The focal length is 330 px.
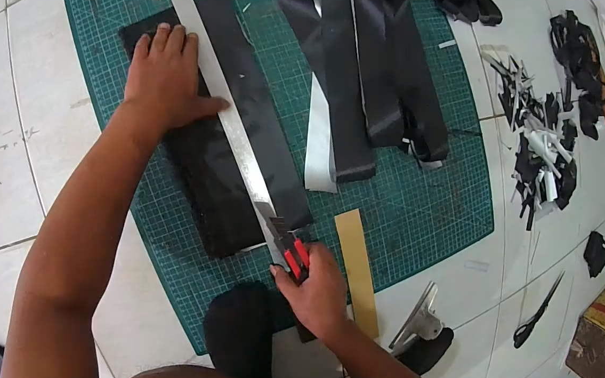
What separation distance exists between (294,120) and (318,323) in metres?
0.28

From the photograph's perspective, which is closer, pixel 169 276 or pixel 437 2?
pixel 169 276

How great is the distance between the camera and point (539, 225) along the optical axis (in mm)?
622

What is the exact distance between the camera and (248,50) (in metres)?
0.42

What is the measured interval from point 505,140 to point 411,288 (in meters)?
0.35

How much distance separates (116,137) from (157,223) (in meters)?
0.19

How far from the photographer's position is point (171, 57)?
0.33m

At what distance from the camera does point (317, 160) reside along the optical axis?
1.517 feet

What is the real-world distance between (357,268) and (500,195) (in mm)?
345

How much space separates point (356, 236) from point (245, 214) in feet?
0.56

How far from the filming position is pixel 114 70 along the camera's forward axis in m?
0.38

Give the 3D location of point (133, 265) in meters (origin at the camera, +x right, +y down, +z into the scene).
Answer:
(-0.237, 0.108, 0.410)

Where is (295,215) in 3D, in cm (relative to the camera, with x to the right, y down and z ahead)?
(-1.0, 3.8, 46.2)

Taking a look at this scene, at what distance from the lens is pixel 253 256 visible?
46.0cm

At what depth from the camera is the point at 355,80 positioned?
0.46 metres

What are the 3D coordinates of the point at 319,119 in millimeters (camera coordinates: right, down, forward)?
(26, -97, 457)

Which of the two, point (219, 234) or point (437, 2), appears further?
point (437, 2)

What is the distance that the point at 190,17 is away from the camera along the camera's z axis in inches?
15.49

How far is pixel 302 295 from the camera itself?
418 mm

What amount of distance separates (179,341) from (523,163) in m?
0.75
